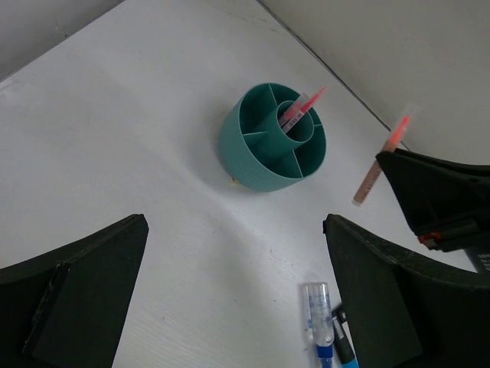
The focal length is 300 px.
* **the teal organiser cup fingertip range:** 30.3 centimeters
